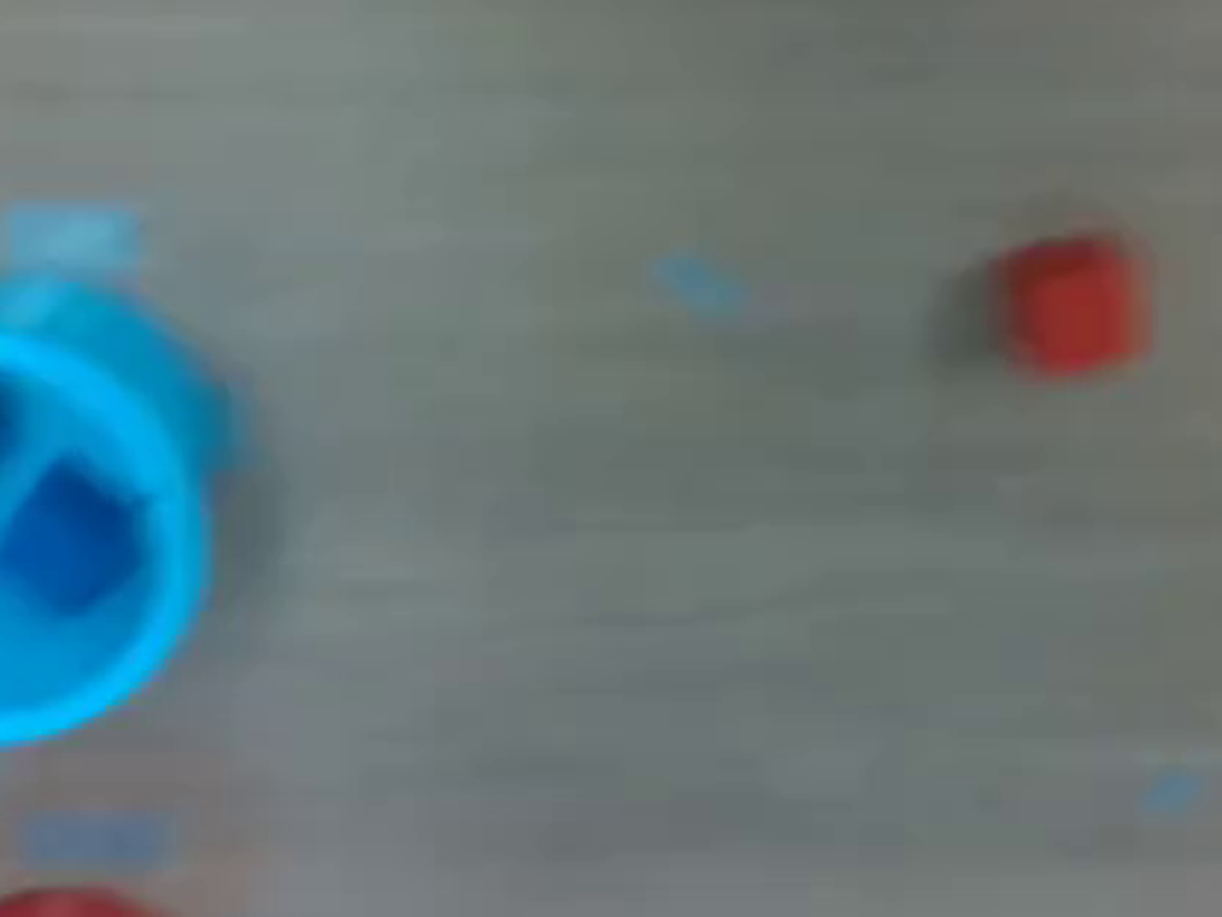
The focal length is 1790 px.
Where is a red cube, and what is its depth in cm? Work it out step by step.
Location: (1073, 292)
Edge pixels: (1064, 235), (1084, 372)
Size in the image = √((1084 - 1064)² + (372 - 235)²) = 138 px
True size ≈ 3.6 cm
Depth = focal length · true size / size in the image = 1790 · 3.6 / 138 = 46.7 cm
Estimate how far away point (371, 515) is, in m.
0.48
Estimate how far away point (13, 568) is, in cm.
46.9
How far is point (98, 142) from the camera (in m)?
0.44
